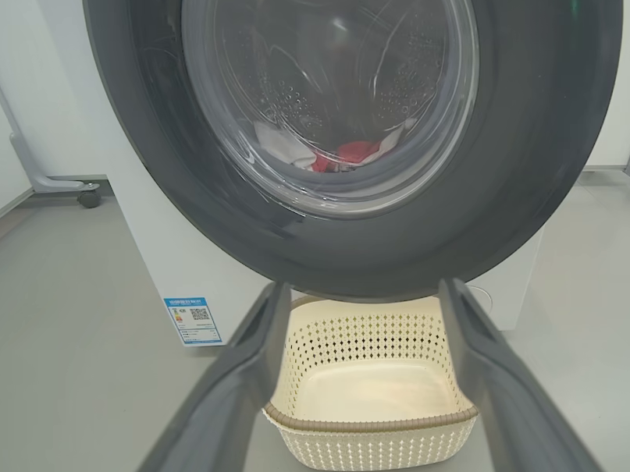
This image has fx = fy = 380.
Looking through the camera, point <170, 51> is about 409mm away.
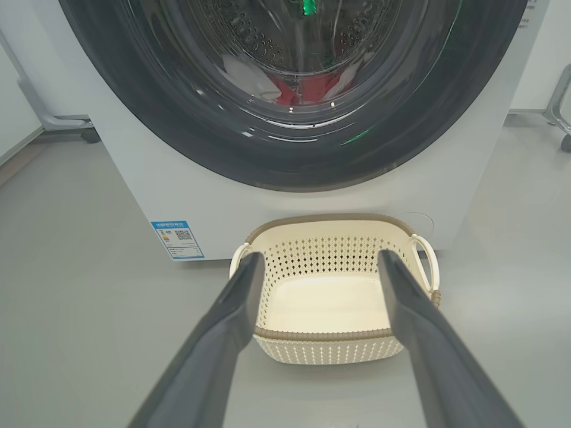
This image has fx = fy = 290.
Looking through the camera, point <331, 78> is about 411mm away.
